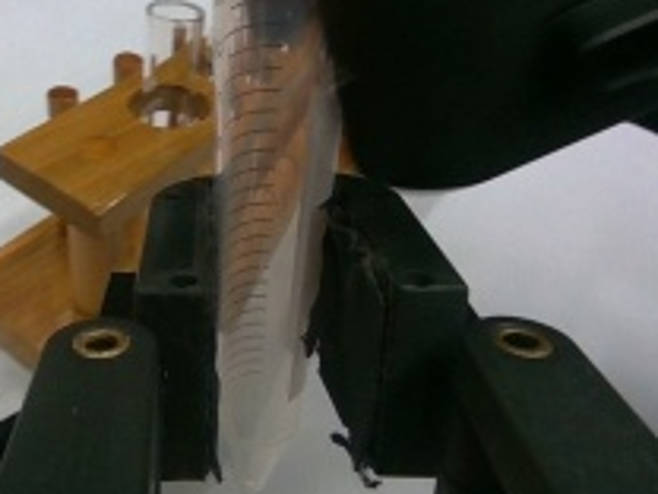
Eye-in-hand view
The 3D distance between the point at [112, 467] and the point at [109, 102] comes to 14.1 cm.
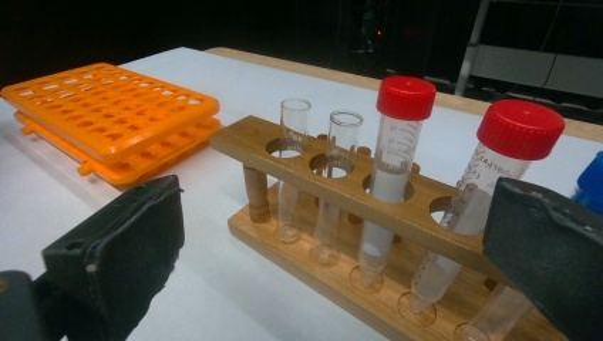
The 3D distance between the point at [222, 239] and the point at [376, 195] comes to 13.5 cm.
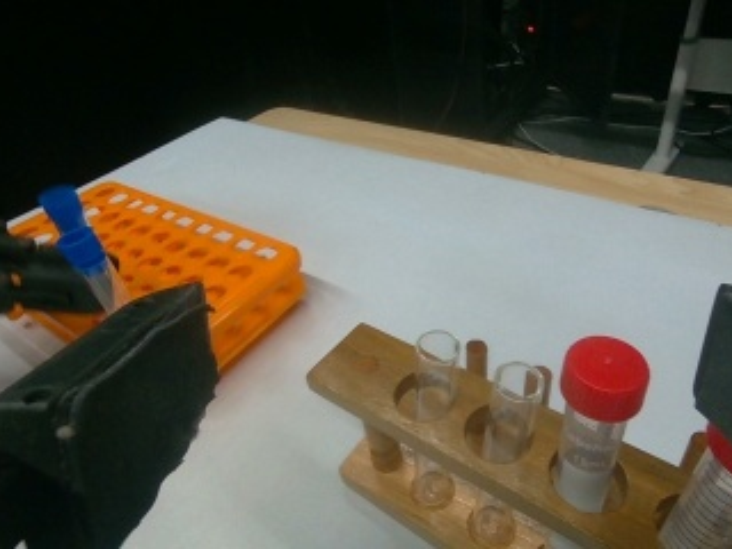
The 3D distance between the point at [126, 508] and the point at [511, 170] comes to 49.2 cm.
